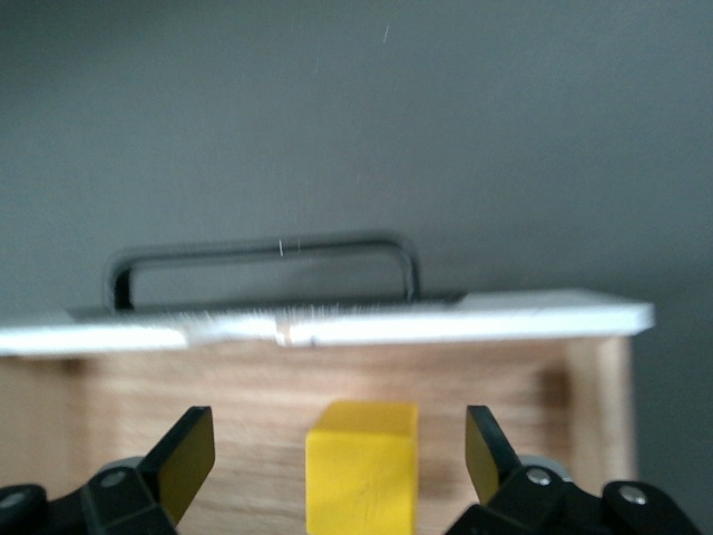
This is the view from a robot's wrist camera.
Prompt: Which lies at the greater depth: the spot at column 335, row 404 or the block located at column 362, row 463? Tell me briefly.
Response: The farther one is the spot at column 335, row 404.

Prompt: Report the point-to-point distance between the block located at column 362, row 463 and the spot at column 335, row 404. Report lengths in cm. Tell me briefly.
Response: It's about 6.4 cm.

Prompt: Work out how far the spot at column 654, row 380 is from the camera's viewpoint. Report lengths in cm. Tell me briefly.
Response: Roughly 32.2 cm.

